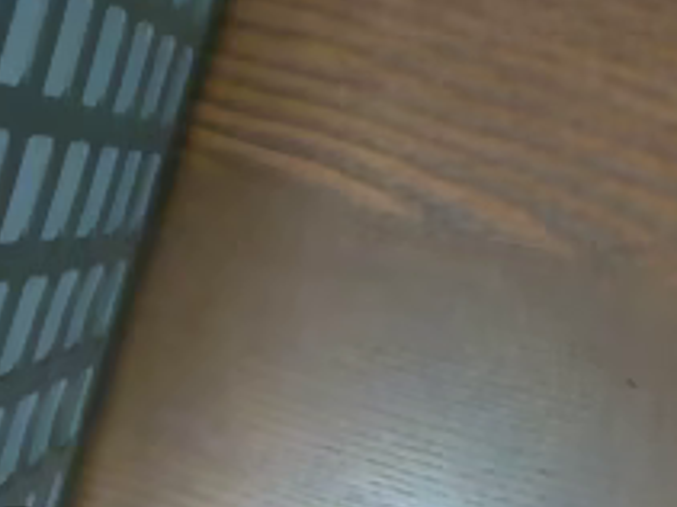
Question: hey which is further back, the surface at (x=604, y=438) or the surface at (x=110, y=107)
Answer: surface at (x=604, y=438)

Question: Roughly how far is the surface at (x=534, y=4) from the surface at (x=447, y=223) in the actual scene, in m? Leave out the unit.
Answer: 0.087

Question: What depth does the camera see the surface at (x=540, y=158) at, in m? Leave out the unit.
Answer: 0.375

Question: From where this photo was taken, how far away is the surface at (x=299, y=203), in m? Leave out the unit.
Answer: 0.395

Question: what is distance of the surface at (x=213, y=287) to the camera
Give it in m. Leave out the unit.
Answer: 0.402

Question: Along the viewing direction, how far away is the surface at (x=447, y=223), in m? Leave out the unit.
Answer: 0.383

Question: What's the depth to the surface at (x=534, y=4), in m? Leave out the unit.
Answer: 0.375

